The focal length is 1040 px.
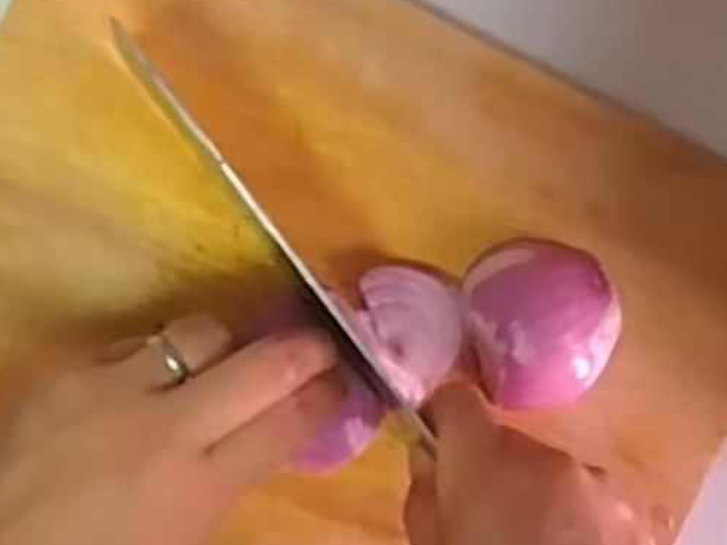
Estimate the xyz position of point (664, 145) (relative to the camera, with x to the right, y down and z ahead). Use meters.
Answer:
(0.124, -0.052, 0.430)

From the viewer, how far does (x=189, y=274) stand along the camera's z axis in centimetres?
42.4

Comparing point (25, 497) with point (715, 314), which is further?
point (715, 314)

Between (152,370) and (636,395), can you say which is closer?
(152,370)

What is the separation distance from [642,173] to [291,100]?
0.484 feet

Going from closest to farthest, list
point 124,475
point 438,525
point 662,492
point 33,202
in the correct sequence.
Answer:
point 124,475, point 438,525, point 33,202, point 662,492

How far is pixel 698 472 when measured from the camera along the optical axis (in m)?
0.463

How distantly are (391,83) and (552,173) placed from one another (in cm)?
7.7

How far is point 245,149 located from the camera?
42.2cm

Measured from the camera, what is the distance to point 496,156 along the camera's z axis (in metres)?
0.436

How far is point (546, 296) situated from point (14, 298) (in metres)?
0.213

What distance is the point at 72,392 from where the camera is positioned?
34.1 centimetres

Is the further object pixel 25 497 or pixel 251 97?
pixel 251 97

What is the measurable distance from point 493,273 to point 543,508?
11.8 centimetres

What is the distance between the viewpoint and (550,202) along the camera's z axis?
44.0 centimetres

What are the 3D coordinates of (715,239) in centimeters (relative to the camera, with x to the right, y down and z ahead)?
(14.8, -1.4, 43.8)

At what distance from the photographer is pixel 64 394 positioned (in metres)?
0.342

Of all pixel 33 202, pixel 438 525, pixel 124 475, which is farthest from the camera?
pixel 33 202

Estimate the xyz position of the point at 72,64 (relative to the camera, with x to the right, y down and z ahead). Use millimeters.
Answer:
(-113, -81, 409)

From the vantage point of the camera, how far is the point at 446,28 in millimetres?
424

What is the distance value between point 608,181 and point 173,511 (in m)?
0.225

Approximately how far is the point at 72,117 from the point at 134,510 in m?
0.167

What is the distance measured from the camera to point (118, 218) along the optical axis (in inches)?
16.51
